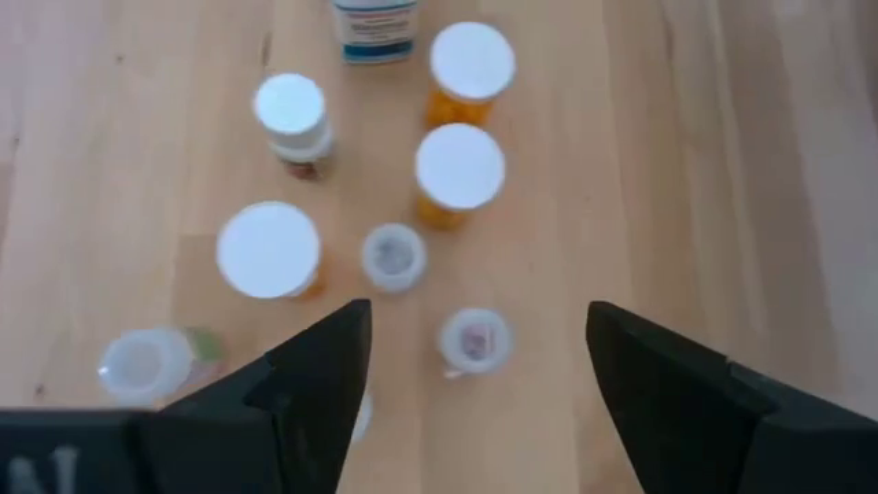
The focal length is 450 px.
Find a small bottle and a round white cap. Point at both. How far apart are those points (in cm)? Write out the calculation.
Small bottle: at (288, 102), depth ≈ 21.0 cm
Round white cap: at (471, 52), depth ≈ 23.0 cm
Difference across the image ≈ 9.3 cm
Depth difference = 23.0 − 21.0 = 2.0 cm
Straight-line distance = √(difference across the image² + depth difference²) = √(9.3² + 2.0²) = 9.5 cm
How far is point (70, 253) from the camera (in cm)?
24.9
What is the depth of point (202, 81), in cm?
27.6
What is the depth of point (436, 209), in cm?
23.6
